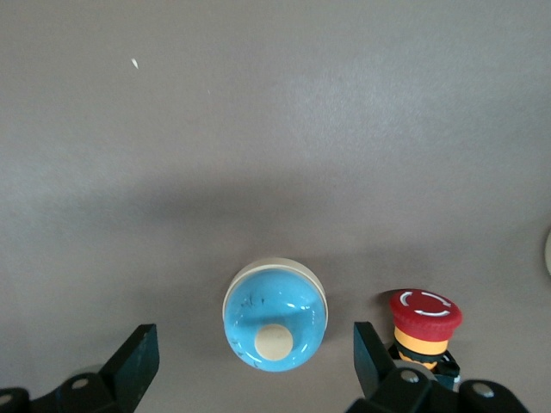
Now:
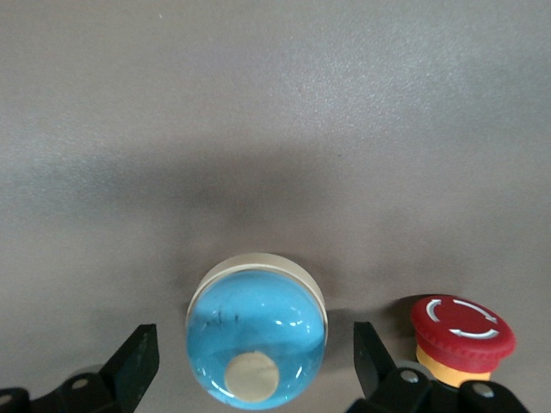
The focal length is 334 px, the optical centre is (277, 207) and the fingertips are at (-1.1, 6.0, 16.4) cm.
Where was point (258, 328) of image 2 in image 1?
[278, 309]
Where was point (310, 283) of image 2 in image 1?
[314, 279]
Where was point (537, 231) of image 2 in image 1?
[482, 241]
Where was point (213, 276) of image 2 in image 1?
[243, 274]
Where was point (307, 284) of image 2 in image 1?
[312, 280]
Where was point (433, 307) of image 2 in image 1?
[405, 297]
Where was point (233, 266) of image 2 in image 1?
[257, 266]
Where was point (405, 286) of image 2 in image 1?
[385, 282]
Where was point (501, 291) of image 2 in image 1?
[457, 286]
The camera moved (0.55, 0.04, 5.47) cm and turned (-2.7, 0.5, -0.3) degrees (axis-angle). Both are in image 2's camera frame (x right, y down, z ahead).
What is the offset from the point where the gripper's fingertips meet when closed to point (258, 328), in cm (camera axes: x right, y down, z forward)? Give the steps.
In image 1: (278, 309)
Lens distortion: small
With the camera's turn undone = (278, 309) rotated by (2.7, -0.5, 0.3) degrees = (275, 292)
Shift in y = 292 - 328 = -36 px
Pixels from centre = 292 - 207 = 85 px
Depth = (focal length * move down - pixels from centre * move ahead) / shift = (334 * 0.04 - 85 * 5.47) / (-36) = (13.36 - 464.95) / (-36) = -451.59 / (-36) = 12.5 cm
Right of the camera = (x - centre x) * depth / focal length = (258 - 277) * 12.5 / 334 = -0.7 cm
Down from the camera = (y - centre y) * depth / focal length = (328 - 207) * 12.5 / 334 = 4.5 cm
From the fingertips = (right, down, depth) - fingertips = (-0.7, 4.5, 12.5) - (-1.1, 6.0, 16.4) = (0.4, -1.5, -3.9) cm
Between the fingers? no
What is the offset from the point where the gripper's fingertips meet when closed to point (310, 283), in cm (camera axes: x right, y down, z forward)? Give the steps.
In image 1: (314, 279)
Lens distortion: small
With the camera's turn undone = (314, 279) rotated by (2.7, -0.5, 0.3) degrees = (310, 263)
Shift in y = 263 - 283 = -20 px
Pixels from centre = 263 - 207 = 56 px
Depth = (focal length * move down - pixels from centre * move ahead) / shift = (334 * 0.04 - 56 * 5.47) / (-20) = (13.36 - 306.32) / (-20) = -292.96 / (-20) = 14.6 cm
Right of the camera = (x - centre x) * depth / focal length = (310 - 277) * 14.6 / 334 = 1.4 cm
Down from the camera = (y - centre y) * depth / focal length = (283 - 207) * 14.6 / 334 = 3.3 cm
From the fingertips = (right, down, depth) - fingertips = (1.4, 3.3, 14.6) - (-1.1, 6.0, 16.4) = (2.5, -2.7, -1.8) cm
Between the fingers? no
